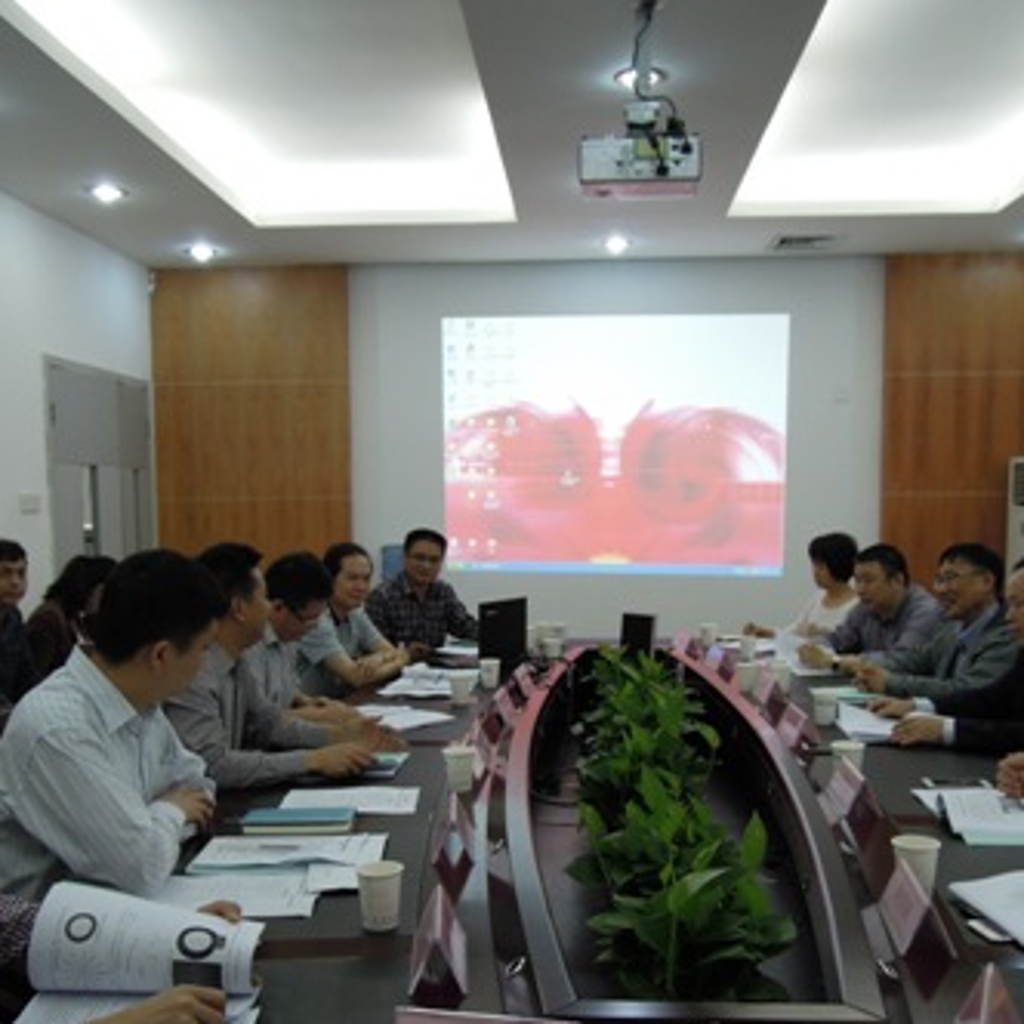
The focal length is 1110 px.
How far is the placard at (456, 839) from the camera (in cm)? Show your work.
Endpoints: (462, 796), (448, 893)
Physical size ~ 18.5 cm
Size in pixels = sqrt((462 - 448)**2 + (893 - 796)**2) = 98 px
Distance from the camera = focal length * physical size / size in pixels = 1110 * 18.5 / 98 = 209.5 cm
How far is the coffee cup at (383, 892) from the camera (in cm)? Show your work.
Endpoints: (380, 860), (380, 933)
Physical size ~ 11.3 cm
Size in pixels = 933 - 860 = 73 px
Distance from the camera = focal length * physical size / size in pixels = 1110 * 11.3 / 73 = 171.8 cm
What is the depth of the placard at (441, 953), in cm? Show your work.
Endpoints: (442, 885), (430, 1008)
Physical size ~ 17.3 cm
Size in pixels = sqrt((442 - 430)**2 + (1008 - 885)**2) = 124 px
Distance from the camera = focal length * physical size / size in pixels = 1110 * 17.3 / 124 = 154.9 cm
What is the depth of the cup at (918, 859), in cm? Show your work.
Endpoints: (925, 834), (925, 892)
Physical size ~ 9.4 cm
Size in pixels = 892 - 834 = 58 px
Distance from the camera = focal length * physical size / size in pixels = 1110 * 9.4 / 58 = 179.9 cm
